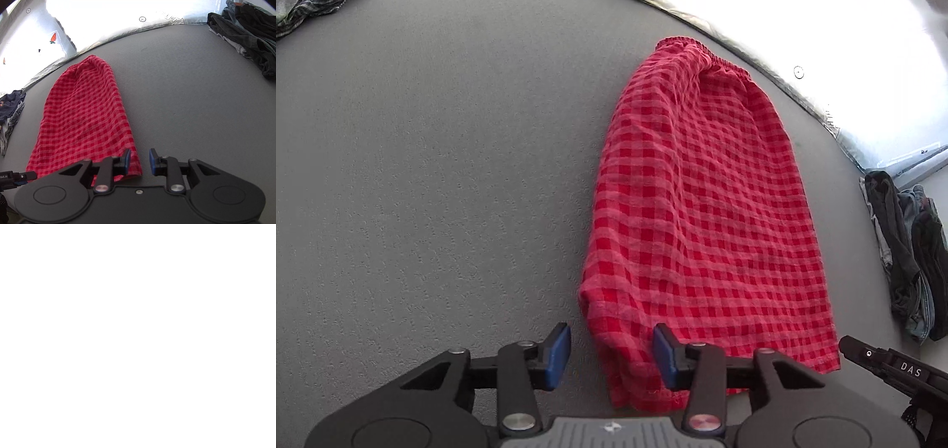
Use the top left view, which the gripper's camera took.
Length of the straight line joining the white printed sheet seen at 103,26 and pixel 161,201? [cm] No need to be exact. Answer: 63 centimeters
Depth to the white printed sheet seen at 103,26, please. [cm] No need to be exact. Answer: 44 centimeters
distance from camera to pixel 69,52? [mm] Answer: 524 millimeters
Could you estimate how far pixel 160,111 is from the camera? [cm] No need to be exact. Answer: 23 centimeters
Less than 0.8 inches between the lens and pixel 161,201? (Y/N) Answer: N
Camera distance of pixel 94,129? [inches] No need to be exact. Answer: 9 inches
